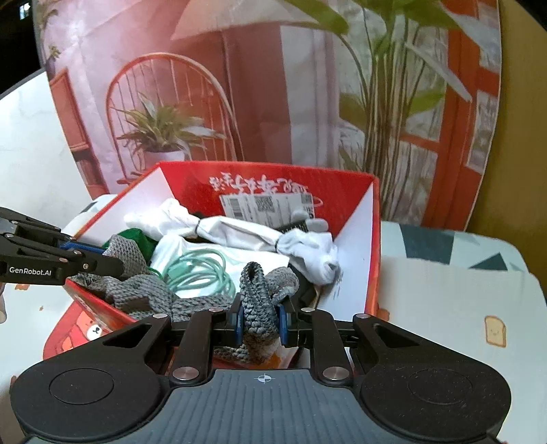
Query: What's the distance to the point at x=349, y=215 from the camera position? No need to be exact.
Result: 12 in.
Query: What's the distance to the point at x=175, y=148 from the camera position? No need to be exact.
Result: 23 in.
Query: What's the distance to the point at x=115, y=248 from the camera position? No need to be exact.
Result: 9 in.
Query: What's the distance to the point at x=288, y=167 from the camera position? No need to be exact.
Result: 11 in.
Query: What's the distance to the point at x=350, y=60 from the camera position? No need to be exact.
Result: 13 in.
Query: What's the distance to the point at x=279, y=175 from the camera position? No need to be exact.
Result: 12 in.
